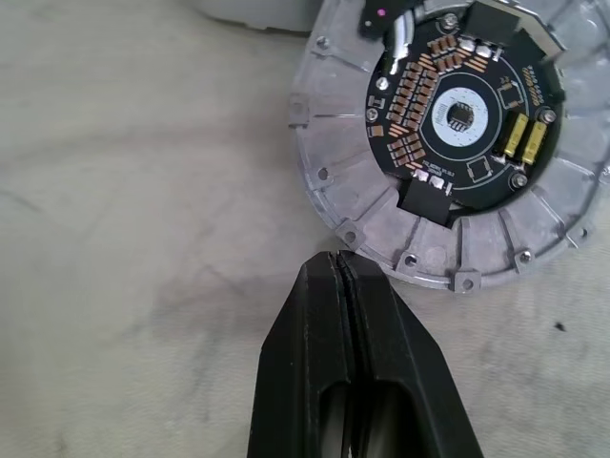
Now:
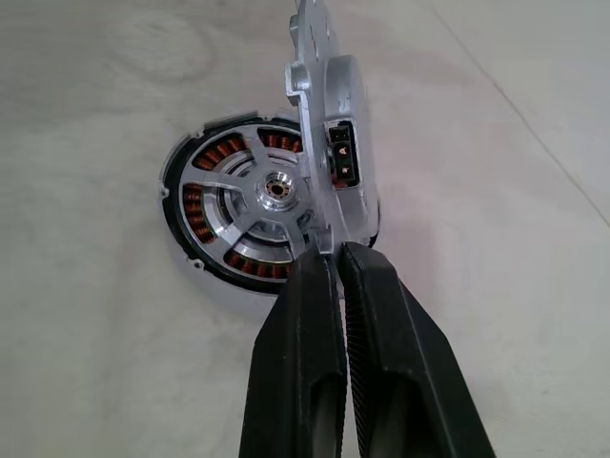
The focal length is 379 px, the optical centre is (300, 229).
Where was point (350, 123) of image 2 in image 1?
moved
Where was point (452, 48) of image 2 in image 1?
out of view
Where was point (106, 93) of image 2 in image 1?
out of view
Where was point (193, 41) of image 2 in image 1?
out of view
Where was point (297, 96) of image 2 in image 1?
moved
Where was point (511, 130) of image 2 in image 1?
out of view
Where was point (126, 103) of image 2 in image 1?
out of view
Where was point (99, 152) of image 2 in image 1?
out of view
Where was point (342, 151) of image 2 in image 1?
moved
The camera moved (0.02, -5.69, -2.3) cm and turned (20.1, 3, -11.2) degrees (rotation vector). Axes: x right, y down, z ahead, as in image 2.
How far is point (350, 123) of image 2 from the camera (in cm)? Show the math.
In image 1: it moved, so can't triangulate
Depth by eye ~ 10.8 cm
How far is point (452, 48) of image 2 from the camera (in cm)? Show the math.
In image 1: out of view, so can't triangulate
Depth by eye ~ 29.2 cm
